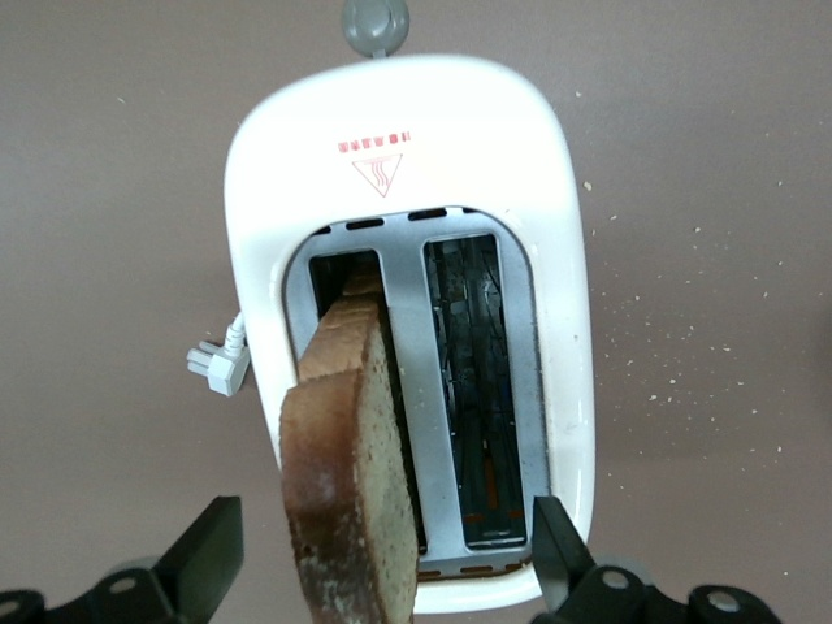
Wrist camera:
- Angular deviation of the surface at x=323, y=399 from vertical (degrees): 24
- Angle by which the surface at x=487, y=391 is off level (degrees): 28
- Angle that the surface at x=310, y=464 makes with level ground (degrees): 34
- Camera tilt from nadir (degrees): 15
